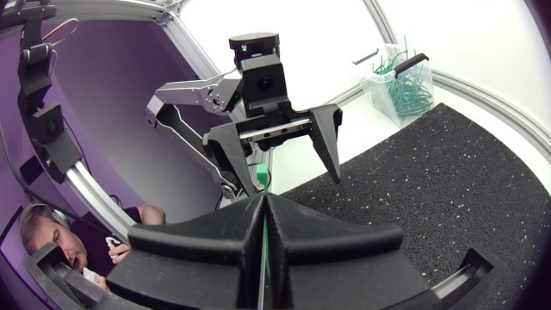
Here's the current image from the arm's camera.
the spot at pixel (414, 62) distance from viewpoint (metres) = 0.324
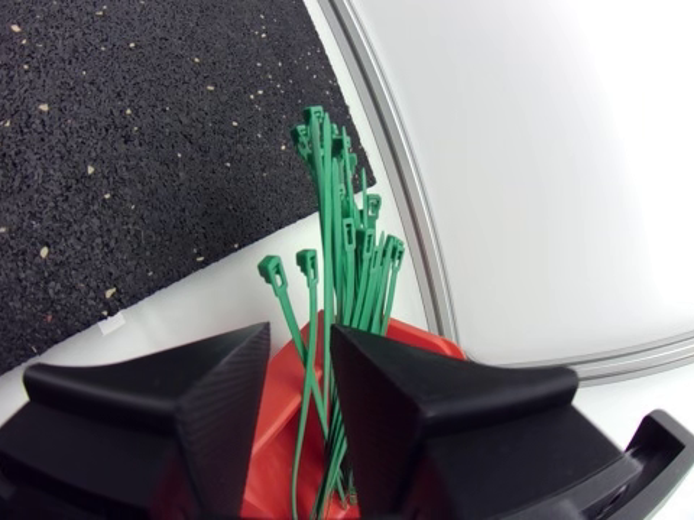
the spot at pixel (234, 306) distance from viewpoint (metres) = 0.202
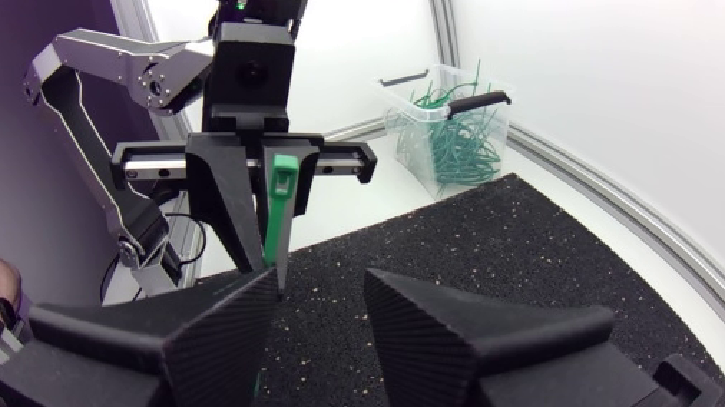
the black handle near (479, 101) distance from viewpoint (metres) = 0.440
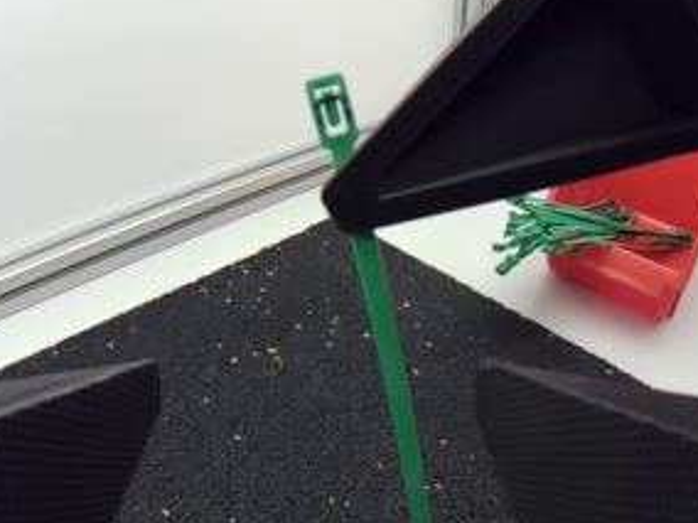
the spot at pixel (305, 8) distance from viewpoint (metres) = 0.588
